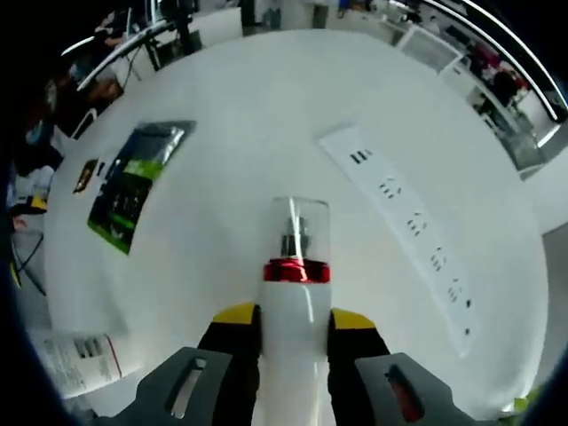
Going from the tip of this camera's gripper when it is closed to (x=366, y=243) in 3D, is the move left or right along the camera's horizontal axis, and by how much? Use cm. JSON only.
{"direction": "right", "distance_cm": 4.5}

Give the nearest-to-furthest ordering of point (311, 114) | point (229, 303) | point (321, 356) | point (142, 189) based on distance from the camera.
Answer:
point (321, 356)
point (229, 303)
point (142, 189)
point (311, 114)

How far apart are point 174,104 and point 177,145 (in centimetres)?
10.2

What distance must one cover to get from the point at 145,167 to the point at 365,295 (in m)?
0.243

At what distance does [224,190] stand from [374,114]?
0.199 meters

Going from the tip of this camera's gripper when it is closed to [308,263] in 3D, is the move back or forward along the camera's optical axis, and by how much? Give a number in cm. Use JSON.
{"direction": "back", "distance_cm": 3.2}

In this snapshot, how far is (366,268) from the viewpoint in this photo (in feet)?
0.443

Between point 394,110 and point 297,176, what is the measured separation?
0.189 m

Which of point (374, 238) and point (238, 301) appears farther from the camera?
point (374, 238)

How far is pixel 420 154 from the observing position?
7.09 inches

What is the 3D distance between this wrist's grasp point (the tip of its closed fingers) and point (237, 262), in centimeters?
5.9

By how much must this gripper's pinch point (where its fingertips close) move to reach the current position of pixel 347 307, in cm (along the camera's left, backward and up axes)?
(-2.7, 0.3, -0.7)

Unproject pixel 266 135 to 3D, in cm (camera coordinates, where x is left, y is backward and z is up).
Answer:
(2.8, -17.0, 8.6)

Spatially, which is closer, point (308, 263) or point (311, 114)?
point (308, 263)

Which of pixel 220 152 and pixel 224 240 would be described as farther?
pixel 220 152

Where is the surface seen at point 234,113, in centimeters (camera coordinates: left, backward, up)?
(6.8, -18.0, 12.4)

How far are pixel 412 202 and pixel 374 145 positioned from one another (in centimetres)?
7.2

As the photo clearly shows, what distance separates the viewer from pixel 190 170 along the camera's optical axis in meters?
0.153

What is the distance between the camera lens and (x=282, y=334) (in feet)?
0.275

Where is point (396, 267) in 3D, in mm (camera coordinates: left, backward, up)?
(-83, -136, -37)

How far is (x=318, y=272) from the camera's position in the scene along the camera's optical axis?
0.095m

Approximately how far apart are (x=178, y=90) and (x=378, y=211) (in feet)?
1.088

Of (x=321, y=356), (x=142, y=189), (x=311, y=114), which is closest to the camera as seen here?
(x=321, y=356)

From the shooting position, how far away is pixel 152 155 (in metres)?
0.154

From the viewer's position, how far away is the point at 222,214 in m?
0.141

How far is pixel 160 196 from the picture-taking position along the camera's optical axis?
0.142 meters

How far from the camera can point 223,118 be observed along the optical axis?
0.176m
